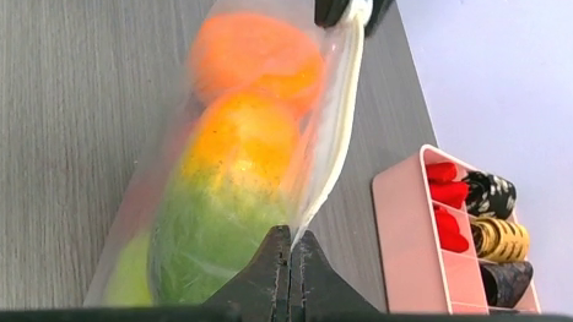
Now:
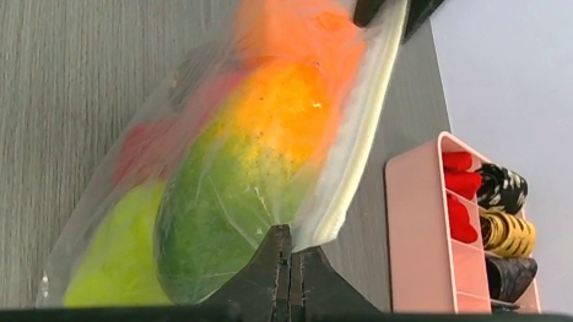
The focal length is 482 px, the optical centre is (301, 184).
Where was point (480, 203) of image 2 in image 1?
[469, 211]
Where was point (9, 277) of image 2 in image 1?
out of view
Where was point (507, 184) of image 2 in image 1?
[494, 190]
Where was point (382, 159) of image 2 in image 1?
[368, 177]
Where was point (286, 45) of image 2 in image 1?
[245, 85]
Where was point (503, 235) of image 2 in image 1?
[495, 241]
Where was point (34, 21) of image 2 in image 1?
[10, 76]
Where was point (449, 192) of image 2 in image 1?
[436, 204]
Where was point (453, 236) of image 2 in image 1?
[443, 247]
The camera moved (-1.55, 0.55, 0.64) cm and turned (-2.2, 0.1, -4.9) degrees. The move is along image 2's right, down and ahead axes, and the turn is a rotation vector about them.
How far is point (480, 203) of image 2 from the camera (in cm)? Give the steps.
Same point in image 1: (469, 211)
Lens distortion: small
With the camera's turn undone = (469, 211) rotated by (2.2, -0.1, 4.9) degrees = (466, 207)
Parallax in x = 466 - 480 = -14 px
Pixels from centre = 466 - 301 = 165 px
Depth = (focal length * move right - pixels from centre * move ahead) / parallax = (482 * (-1.55) - 165 * 0.64) / (-14) = (-747.1 - 105.6) / (-14) = -852.7 / (-14) = 60.9 cm
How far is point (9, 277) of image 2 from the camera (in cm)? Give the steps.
Same point in image 1: out of view, so can't triangulate
Estimated depth ~ 27.4 cm
